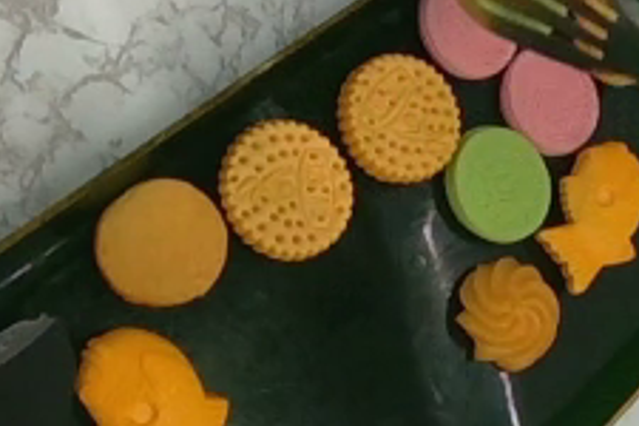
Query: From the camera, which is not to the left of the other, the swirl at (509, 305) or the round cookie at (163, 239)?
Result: the swirl
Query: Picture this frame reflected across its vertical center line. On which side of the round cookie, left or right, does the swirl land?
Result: left
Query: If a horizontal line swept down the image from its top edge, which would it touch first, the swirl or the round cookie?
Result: the round cookie
